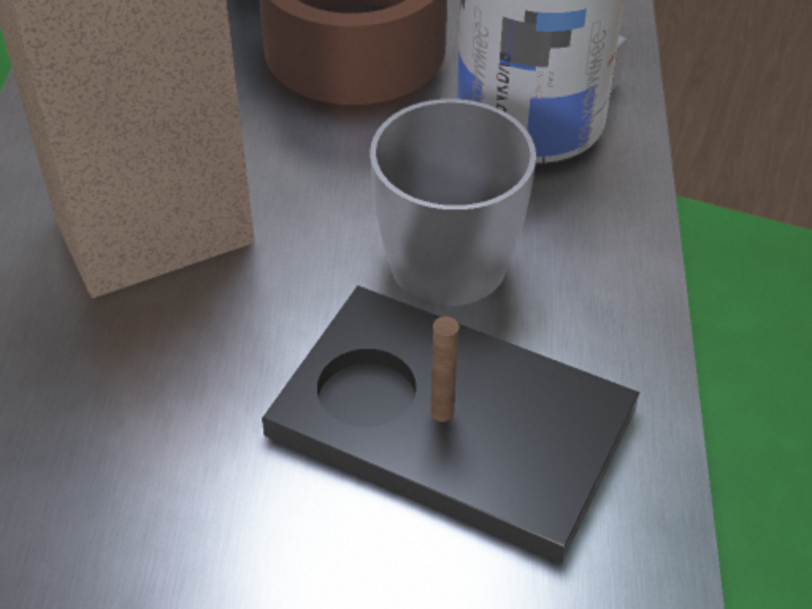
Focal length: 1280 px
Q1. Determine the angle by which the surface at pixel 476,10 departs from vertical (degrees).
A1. 0

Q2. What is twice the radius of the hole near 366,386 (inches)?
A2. 1.6

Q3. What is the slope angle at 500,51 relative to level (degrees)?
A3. 90

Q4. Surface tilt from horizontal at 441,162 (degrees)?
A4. 83

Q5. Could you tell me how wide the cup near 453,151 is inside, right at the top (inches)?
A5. 2.5

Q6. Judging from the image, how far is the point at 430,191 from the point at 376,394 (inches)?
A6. 4.2

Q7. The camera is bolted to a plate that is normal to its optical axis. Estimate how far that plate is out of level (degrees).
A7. 42

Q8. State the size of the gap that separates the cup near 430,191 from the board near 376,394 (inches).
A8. 0.4

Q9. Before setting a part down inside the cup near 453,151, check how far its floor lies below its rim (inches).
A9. 2.4

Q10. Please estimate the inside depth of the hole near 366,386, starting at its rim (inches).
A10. 0.4

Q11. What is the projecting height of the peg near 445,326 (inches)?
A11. 2.0

